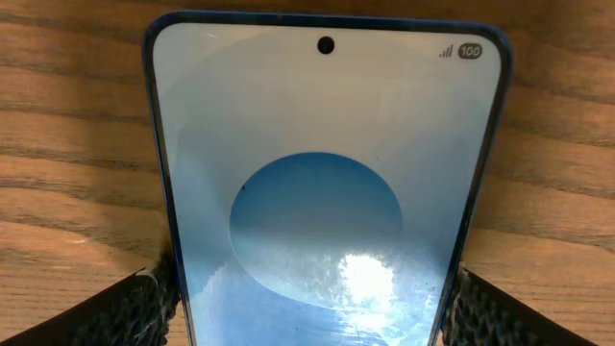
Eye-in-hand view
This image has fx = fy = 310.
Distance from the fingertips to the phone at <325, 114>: 5.3 cm.
